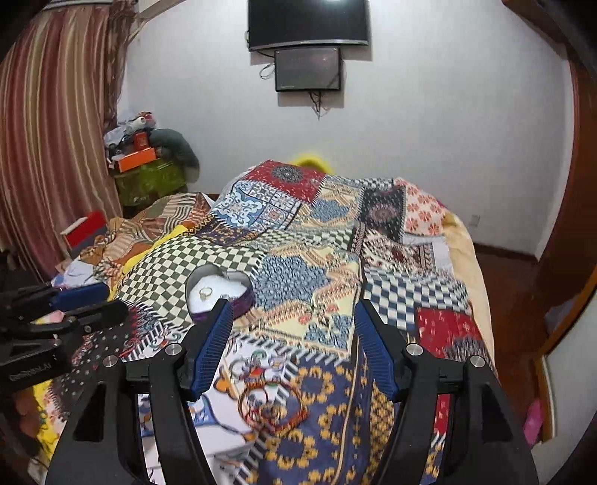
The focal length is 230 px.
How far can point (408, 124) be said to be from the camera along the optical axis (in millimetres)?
1104

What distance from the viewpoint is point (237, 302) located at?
0.29m

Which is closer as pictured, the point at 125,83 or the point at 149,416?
the point at 149,416

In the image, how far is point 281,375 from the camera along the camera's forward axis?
0.20m

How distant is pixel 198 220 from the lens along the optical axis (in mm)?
1005

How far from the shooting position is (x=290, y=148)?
1415mm

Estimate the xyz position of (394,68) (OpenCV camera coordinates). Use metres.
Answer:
(0.599, -1.031, 0.931)

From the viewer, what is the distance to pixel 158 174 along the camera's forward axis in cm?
139.9

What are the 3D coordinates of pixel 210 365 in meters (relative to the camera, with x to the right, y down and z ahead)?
(-0.031, 0.045, 0.076)

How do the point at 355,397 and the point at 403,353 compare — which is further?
the point at 355,397

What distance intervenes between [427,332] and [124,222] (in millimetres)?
1177

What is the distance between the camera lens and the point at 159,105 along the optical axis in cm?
141.9

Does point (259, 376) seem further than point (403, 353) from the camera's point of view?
Yes

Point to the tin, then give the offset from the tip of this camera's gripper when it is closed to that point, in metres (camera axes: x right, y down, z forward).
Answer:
(244, 297), offset (-0.062, 0.032, 0.171)

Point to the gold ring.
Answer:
[205,292]

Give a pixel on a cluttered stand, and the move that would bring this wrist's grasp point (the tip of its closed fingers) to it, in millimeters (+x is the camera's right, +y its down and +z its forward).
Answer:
(147, 172), offset (-984, -549, 1180)

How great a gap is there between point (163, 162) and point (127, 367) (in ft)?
5.69

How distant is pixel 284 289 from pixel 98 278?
28.03 inches

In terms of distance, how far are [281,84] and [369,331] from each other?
143.6cm

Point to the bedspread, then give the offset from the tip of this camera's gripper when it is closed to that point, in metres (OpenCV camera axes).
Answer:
(306, 239), offset (0.030, -0.051, 0.322)

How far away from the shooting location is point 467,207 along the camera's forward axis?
1.24 m
